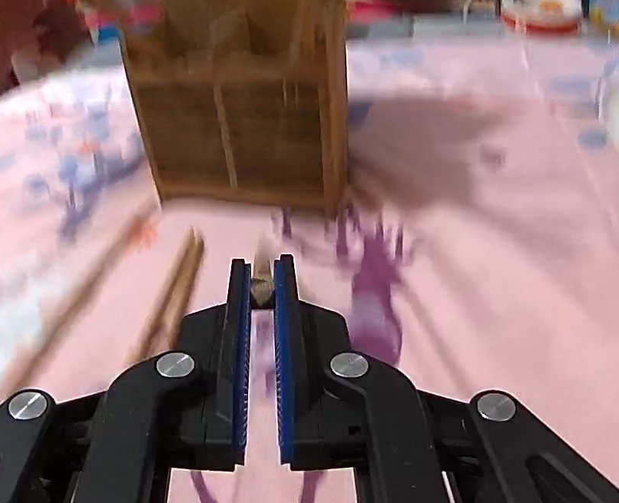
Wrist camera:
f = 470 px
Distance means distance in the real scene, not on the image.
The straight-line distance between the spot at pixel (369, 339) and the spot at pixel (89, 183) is twenty-eight centimetres.
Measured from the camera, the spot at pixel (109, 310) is twenty-eight centimetres away.
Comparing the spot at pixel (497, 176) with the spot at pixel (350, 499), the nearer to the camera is the spot at pixel (350, 499).
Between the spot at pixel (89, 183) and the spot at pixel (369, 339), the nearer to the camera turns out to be the spot at pixel (369, 339).
